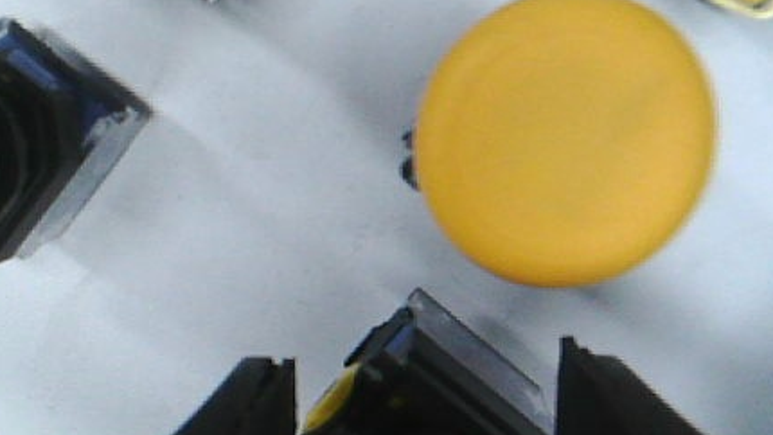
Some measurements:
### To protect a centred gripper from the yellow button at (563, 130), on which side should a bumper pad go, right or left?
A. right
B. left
A

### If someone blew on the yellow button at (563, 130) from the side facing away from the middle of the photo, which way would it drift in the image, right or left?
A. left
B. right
A

